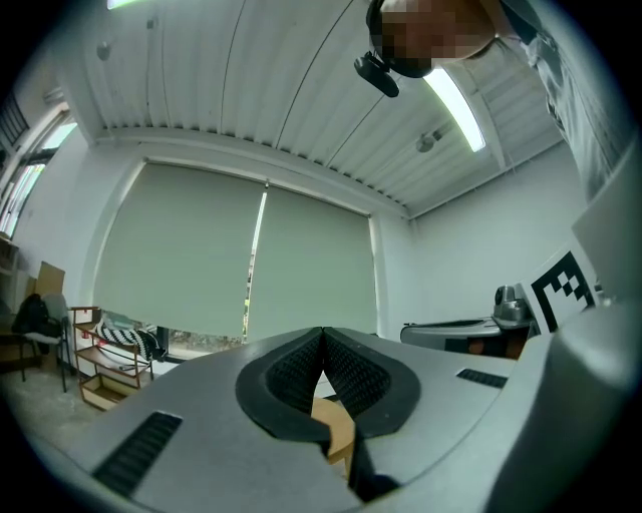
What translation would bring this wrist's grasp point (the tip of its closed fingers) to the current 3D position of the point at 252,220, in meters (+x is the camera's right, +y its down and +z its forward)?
(-0.808, -0.452, 1.585)

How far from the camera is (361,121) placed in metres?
1.40

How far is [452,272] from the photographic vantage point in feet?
7.09

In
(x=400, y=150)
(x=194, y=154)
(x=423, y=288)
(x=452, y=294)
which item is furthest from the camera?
(x=423, y=288)

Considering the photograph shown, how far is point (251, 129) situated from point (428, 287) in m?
3.78

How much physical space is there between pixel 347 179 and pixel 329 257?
1.27 m

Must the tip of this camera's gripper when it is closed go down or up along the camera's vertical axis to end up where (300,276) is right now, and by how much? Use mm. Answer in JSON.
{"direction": "down", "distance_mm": 206}

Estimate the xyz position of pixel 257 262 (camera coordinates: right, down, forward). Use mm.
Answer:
(-688, 84, 1603)

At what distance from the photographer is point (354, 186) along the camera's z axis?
89.12 inches

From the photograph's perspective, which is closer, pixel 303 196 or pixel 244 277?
pixel 244 277

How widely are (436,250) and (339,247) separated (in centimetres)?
197.9

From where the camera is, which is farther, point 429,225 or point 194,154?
point 429,225

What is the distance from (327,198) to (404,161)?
1316mm

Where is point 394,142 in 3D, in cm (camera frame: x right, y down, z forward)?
(98.9, -147.6, 161.3)

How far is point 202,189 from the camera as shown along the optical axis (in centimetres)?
148.3

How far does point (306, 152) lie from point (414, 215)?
7.939 ft

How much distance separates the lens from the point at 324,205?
226.4cm

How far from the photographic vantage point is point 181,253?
4.063 feet

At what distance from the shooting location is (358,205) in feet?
8.02

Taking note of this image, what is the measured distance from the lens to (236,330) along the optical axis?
1.31m

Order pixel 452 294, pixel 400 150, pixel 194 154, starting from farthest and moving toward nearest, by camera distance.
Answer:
pixel 452 294, pixel 400 150, pixel 194 154

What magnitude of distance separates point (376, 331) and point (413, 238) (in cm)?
205.2

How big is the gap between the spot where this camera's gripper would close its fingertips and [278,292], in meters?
1.62

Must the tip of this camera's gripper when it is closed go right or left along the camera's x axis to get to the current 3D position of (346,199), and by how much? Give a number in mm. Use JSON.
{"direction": "right", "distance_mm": 423}

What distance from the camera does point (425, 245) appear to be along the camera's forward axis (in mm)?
2690

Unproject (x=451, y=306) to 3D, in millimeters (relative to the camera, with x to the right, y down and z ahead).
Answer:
(2284, 897, 2059)

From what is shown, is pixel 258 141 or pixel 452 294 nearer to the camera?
pixel 258 141
